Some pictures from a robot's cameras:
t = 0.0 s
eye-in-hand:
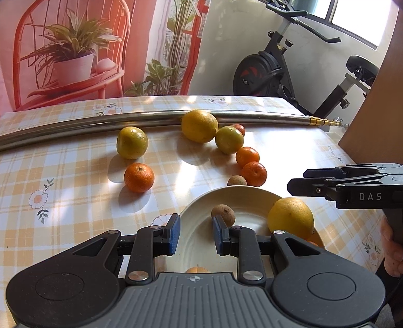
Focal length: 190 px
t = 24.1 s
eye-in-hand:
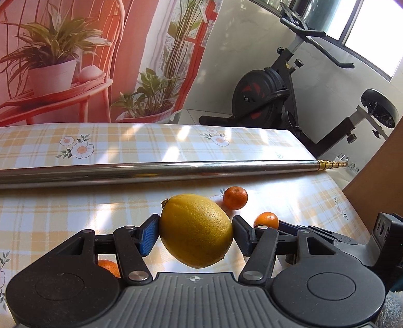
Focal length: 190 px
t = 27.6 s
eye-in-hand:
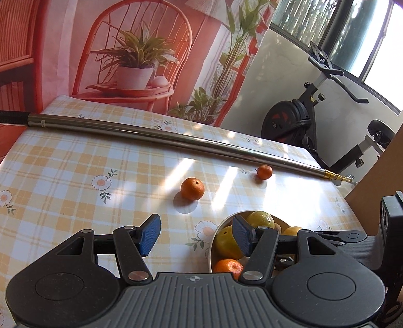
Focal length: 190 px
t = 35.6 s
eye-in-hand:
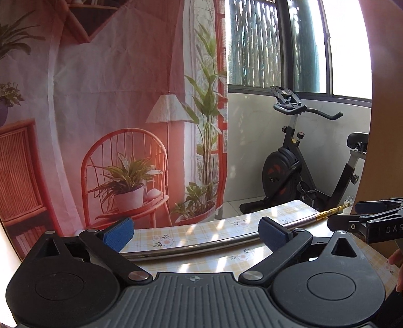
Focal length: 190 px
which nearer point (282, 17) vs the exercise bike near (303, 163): the exercise bike near (303, 163)
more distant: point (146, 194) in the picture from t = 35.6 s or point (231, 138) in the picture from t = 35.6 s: point (231, 138) in the picture from t = 35.6 s
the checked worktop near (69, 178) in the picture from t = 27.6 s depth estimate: 10 inches
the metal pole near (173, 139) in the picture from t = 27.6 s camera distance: 15 inches
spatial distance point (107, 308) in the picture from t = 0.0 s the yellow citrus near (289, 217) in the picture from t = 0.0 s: 8 inches
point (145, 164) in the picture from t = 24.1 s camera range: 10 inches
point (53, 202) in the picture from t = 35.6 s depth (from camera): 20 inches
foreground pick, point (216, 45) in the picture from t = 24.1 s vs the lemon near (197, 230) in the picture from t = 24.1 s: the lemon near (197, 230) in the picture from t = 24.1 s
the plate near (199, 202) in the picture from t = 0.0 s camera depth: 8 inches
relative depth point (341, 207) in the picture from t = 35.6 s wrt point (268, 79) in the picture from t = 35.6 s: -42 inches
